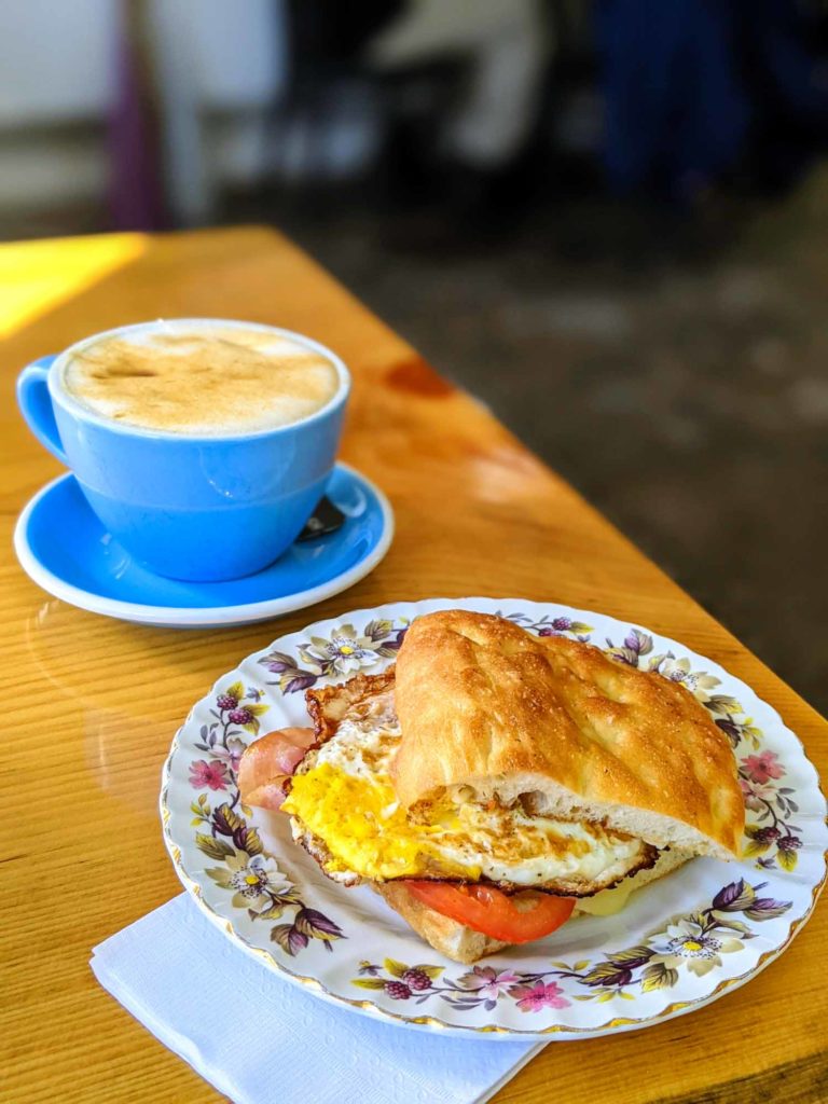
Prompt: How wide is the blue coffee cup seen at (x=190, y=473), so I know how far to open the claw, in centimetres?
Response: 11.1

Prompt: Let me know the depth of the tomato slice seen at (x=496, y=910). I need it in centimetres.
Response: 50.1

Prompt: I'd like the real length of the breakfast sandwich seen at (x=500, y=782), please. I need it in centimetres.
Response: 15.0

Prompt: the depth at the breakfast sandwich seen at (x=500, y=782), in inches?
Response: 20.1

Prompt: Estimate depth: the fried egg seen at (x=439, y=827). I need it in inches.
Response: 20.5

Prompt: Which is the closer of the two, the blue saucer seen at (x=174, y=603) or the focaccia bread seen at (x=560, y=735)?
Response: focaccia bread

